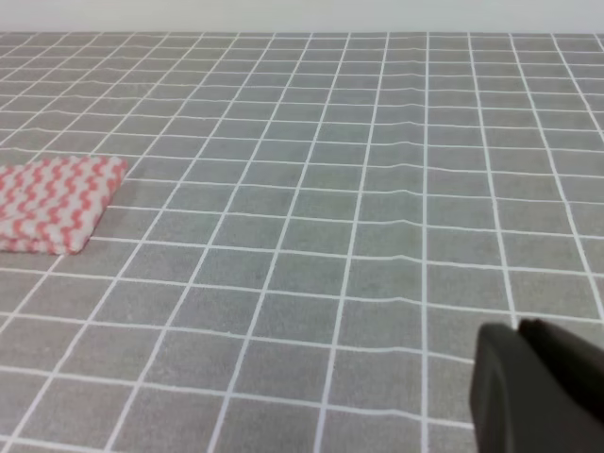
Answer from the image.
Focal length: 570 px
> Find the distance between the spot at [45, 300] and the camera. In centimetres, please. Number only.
34.1
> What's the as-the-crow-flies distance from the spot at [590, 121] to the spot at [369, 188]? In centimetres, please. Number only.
21.6
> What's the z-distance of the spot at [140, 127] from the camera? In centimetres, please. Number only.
52.3
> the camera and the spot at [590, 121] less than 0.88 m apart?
yes
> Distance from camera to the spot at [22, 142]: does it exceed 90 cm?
no
